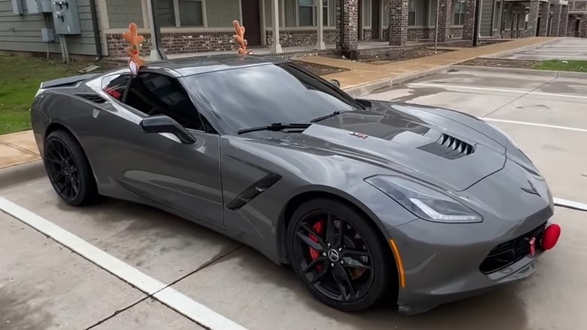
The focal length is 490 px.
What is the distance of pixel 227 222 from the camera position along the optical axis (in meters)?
3.30

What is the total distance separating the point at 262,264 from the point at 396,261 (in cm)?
124

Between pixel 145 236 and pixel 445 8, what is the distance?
2519 centimetres

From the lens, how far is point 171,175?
3562 mm

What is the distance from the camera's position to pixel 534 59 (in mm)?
17625

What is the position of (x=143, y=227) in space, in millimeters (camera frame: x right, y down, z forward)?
(-1268, 524, 4113)

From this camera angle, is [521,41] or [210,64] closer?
[210,64]

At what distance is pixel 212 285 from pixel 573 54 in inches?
846

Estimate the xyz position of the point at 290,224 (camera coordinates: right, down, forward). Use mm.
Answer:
(-16, 356, 2934)

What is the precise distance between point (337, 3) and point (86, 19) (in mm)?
9727

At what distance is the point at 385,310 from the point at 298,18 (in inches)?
658

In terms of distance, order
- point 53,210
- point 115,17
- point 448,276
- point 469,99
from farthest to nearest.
point 115,17 > point 469,99 > point 53,210 > point 448,276

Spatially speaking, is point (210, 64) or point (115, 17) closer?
point (210, 64)

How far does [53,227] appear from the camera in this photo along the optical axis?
4156 mm

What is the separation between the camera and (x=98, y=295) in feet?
10.2

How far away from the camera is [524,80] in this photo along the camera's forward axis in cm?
1254

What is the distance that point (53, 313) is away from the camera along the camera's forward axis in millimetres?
2926

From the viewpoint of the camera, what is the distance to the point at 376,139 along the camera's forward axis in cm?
315

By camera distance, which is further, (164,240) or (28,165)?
(28,165)

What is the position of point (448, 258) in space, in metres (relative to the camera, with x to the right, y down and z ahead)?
(0.77, 0.46, 2.41)

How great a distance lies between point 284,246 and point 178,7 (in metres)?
12.6

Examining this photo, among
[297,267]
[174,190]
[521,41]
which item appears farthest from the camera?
[521,41]

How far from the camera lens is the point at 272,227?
3010 mm
